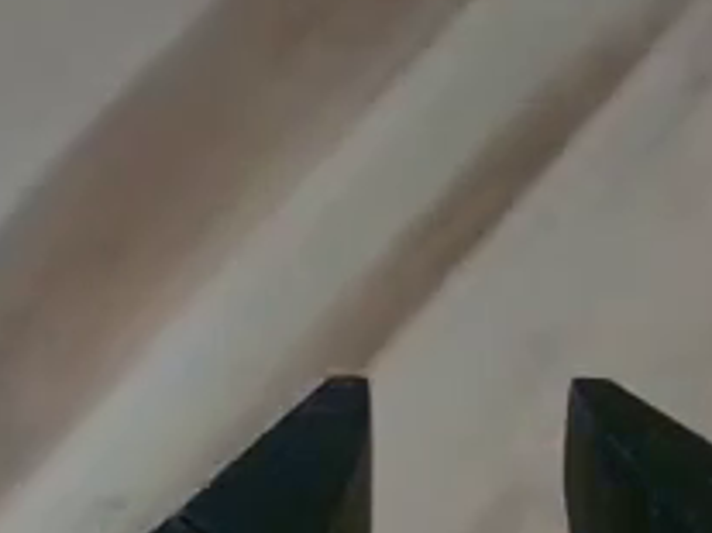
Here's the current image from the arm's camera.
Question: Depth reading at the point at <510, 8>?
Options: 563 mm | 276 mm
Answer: 276 mm

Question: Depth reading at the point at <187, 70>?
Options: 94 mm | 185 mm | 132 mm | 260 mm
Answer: 260 mm

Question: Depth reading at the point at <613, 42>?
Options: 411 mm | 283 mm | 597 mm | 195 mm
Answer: 283 mm

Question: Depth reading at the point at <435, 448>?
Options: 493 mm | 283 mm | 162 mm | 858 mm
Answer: 283 mm

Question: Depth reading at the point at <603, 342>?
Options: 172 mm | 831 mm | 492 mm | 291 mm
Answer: 291 mm

